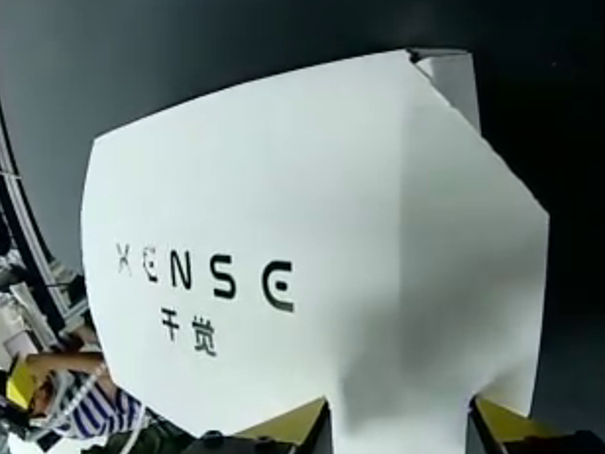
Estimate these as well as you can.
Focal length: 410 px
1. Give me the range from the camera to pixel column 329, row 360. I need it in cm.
12.8 centimetres
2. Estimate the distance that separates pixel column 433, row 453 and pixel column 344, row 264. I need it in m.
0.069 metres
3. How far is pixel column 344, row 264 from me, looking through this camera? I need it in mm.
120 millimetres
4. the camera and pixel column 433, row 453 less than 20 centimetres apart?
yes
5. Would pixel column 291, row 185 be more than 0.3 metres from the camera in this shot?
no
